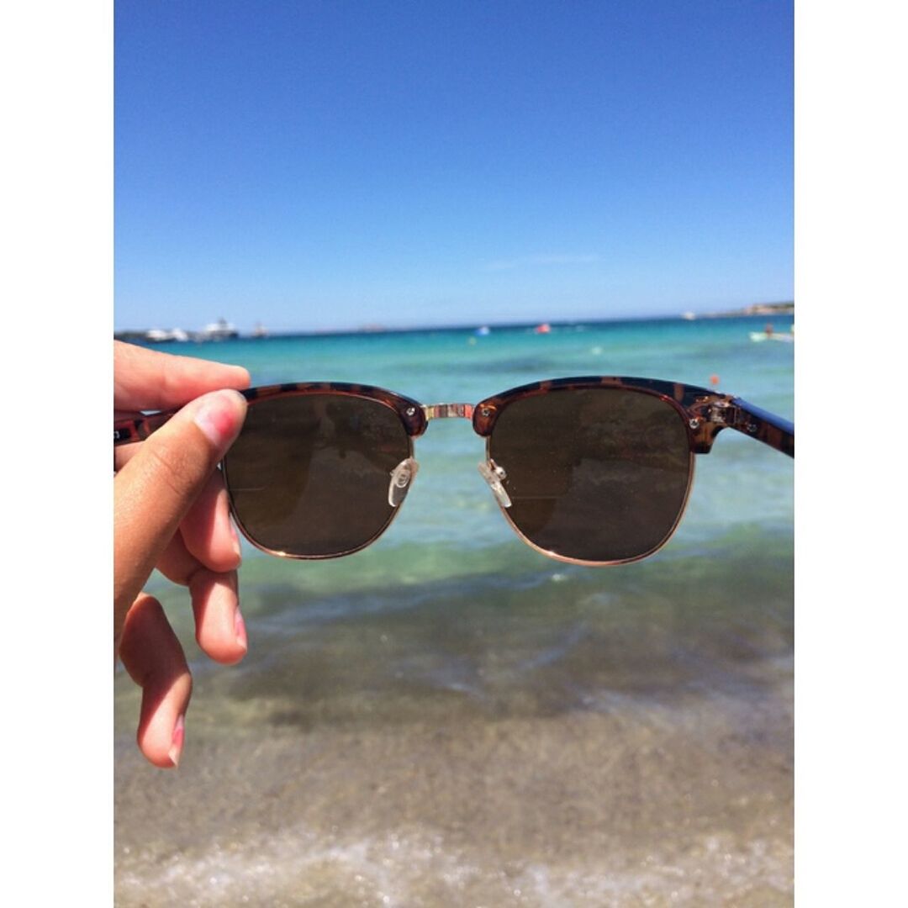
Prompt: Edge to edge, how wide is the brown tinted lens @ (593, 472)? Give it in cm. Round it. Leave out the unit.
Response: 5

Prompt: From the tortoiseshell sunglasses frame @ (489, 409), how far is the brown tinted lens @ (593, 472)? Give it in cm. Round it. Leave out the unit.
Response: 4

